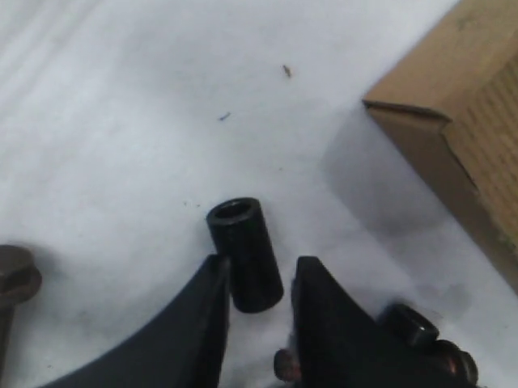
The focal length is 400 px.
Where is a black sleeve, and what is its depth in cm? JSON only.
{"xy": [244, 255], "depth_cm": 11.4}
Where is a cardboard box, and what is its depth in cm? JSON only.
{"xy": [460, 120], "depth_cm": 9.9}
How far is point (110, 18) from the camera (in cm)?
11.0
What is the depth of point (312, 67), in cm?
12.6
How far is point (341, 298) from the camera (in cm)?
9.0
